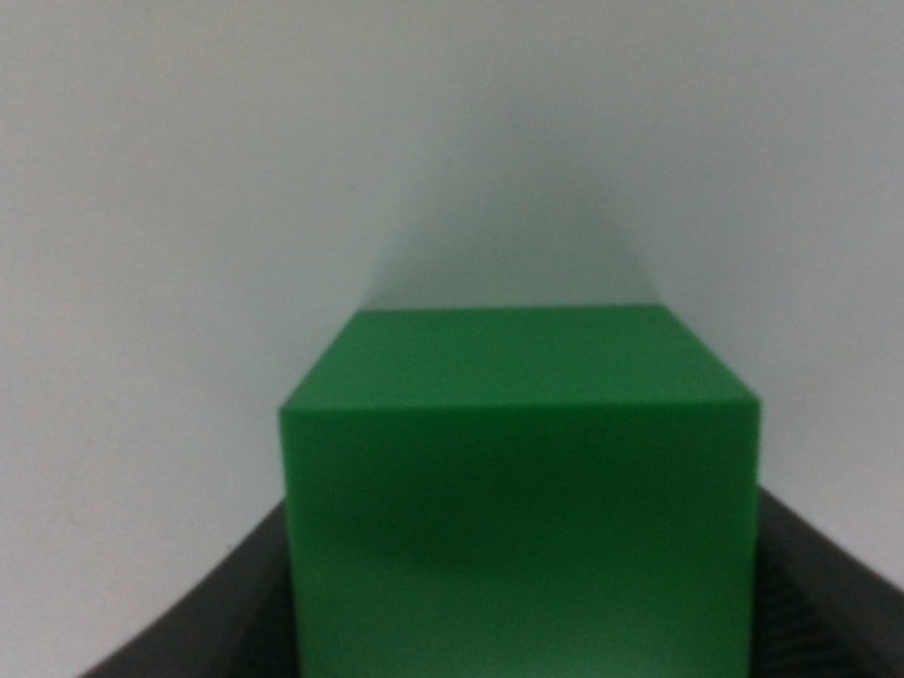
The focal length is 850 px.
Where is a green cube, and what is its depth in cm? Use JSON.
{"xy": [520, 441], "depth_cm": 9.3}
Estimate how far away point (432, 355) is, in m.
0.114
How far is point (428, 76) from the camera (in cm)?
13.7
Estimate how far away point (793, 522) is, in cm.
9.7
